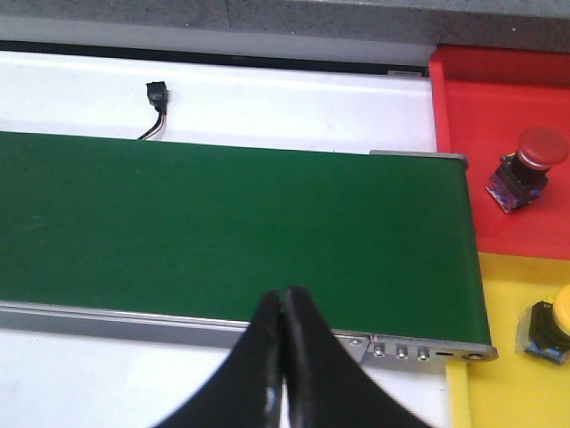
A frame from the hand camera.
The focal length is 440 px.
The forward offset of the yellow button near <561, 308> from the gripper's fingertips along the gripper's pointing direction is 5.8 inches.
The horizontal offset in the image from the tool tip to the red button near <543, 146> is 8.0 inches to the right.
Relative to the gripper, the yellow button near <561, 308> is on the right.
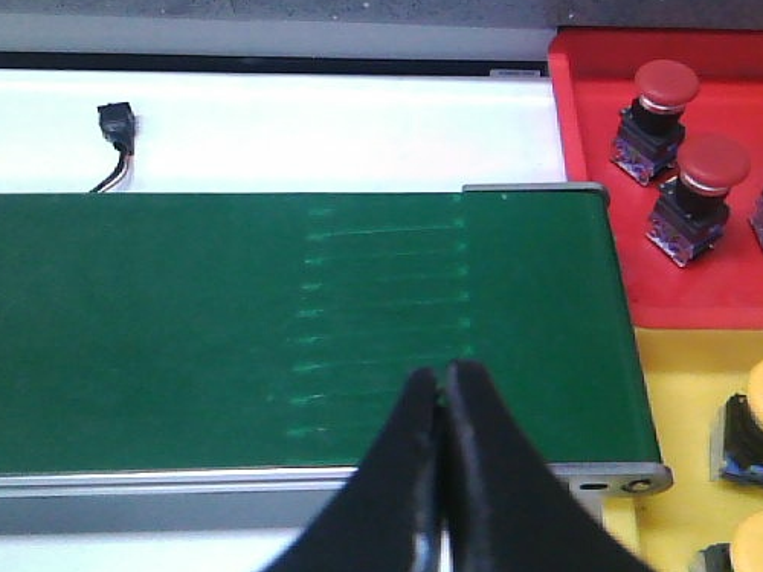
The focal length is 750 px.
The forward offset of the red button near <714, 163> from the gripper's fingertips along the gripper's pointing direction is 11.5 inches.
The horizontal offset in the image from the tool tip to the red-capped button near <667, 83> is 5.0 inches to the right.
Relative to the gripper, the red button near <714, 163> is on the right.
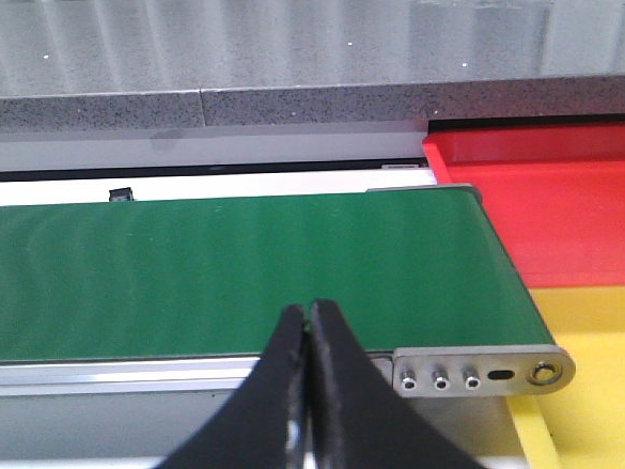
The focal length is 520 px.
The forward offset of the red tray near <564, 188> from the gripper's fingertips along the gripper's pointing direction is 14.4 inches.
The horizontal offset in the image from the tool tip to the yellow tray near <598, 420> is 5.9 inches to the right.
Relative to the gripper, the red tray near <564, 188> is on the right.
